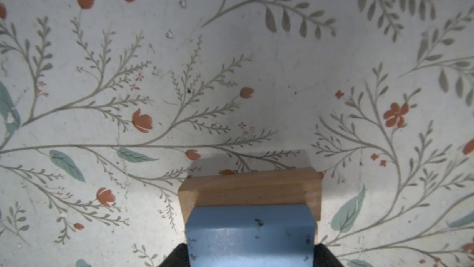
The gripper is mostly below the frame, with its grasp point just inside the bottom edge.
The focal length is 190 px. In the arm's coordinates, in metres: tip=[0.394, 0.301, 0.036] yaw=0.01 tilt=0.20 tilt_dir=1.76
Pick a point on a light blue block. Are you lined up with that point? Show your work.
Light blue block: at (241, 239)
Where the gripper would land: (249, 254)
Gap right in the image ≈ -0.003 m
Gap up in the image ≈ 0.013 m
Image right, in the arm's axes = (cos(yaw), sin(yaw)) = (cos(0.01), sin(0.01)) = (1.000, 0.010)
Image up, in the arm's axes = (-sin(yaw), cos(yaw)) = (-0.010, 1.000)
Move = gap right × image right + gap up × image up = -0.003 × (1.000, 0.010) + 0.013 × (-0.010, 1.000) = (-0.003, 0.013) m
Target = tip + move = (0.394, 0.301) + (-0.003, 0.013) = (0.391, 0.314) m
Length of the move = √((-0.003)² + 0.013²) = 0.013 m
Lined up (within 0.02 m)? 0.013 < 0.02, so yes
